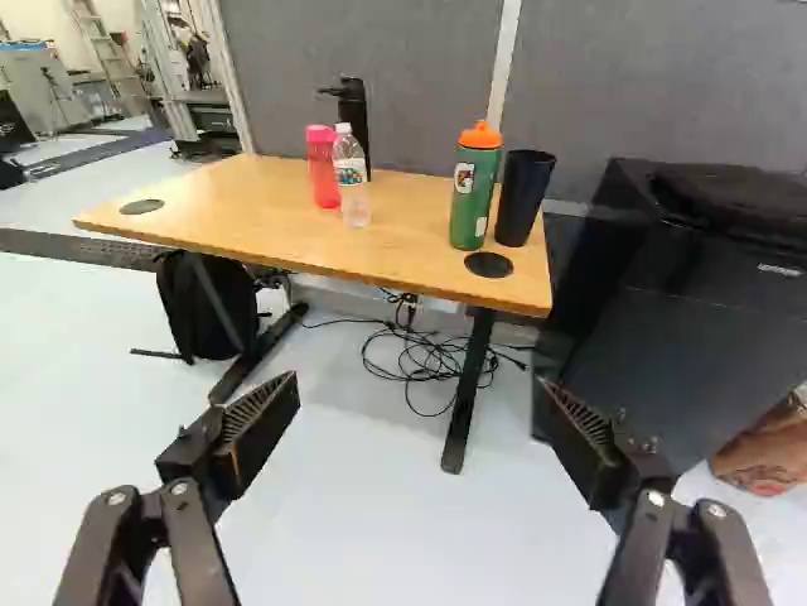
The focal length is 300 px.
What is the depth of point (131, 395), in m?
1.087
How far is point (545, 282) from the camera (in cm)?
52.3
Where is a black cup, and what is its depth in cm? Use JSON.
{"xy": [527, 167], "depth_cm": 49.8}
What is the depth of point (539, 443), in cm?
96.4
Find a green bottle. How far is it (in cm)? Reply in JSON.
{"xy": [474, 171], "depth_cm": 49.9}
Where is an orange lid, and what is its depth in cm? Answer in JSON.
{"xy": [481, 138], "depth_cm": 47.4}
